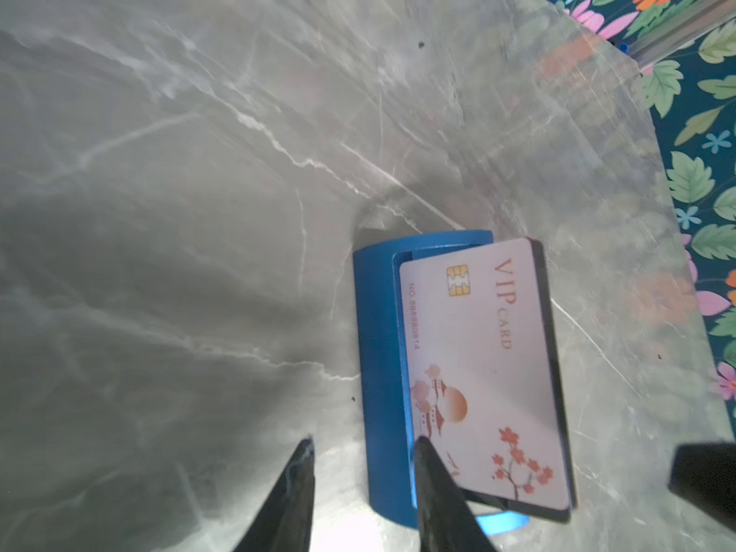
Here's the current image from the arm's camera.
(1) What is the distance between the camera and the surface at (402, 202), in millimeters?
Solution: 165 millimeters
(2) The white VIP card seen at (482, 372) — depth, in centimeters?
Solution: 11.2 centimeters
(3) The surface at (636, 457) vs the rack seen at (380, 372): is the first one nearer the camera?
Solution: no
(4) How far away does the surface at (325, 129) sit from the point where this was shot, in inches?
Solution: 5.8 inches
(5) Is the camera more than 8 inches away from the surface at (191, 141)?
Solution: no
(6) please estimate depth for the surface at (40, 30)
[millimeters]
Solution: 98 millimeters
